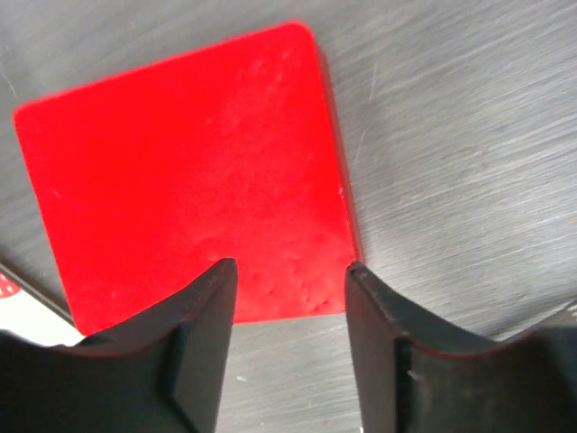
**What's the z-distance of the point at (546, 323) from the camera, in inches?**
roughly 11.9 in

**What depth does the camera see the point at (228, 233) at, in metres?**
roughly 0.280 m

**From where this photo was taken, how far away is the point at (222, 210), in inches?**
roughly 11.0 in

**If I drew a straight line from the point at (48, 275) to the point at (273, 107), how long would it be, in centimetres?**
roughly 32.0 cm

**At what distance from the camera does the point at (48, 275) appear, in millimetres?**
roughly 415 mm

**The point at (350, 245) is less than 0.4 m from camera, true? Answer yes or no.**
yes

